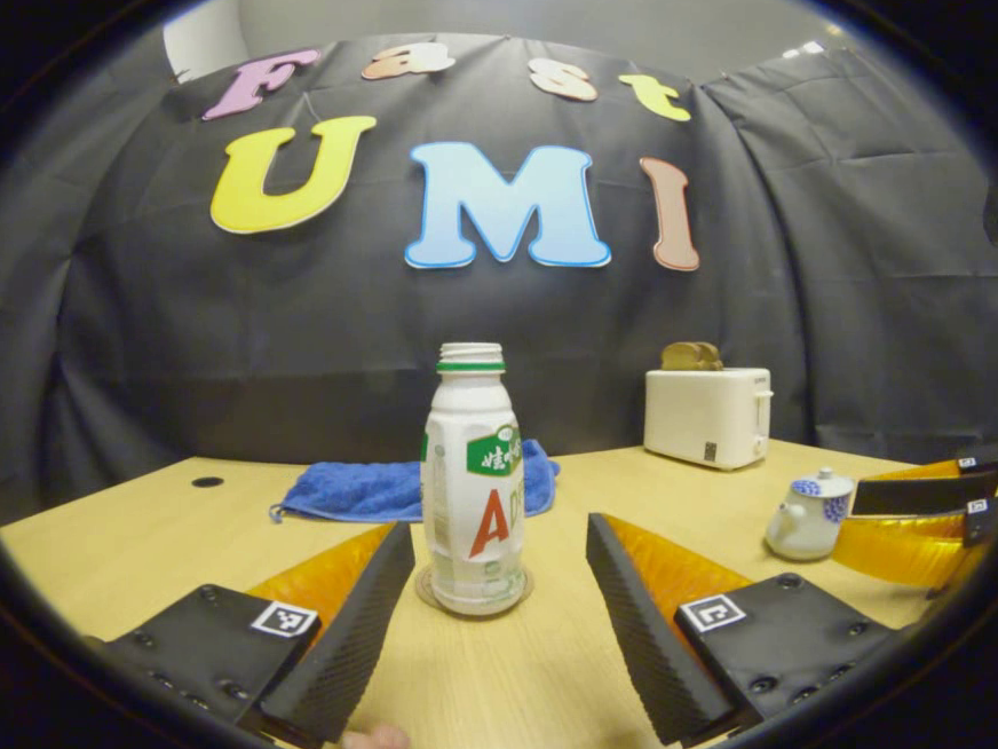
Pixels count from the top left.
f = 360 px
Measured across, the bottle located at x=472, y=473 comes to 5.8 centimetres.
The segment joining the round coaster located at x=421, y=582 and the bottle located at x=472, y=473 has a length of 14.7 centimetres.
The bottle located at x=472, y=473 lies at roughly 18.5 centimetres from the camera.
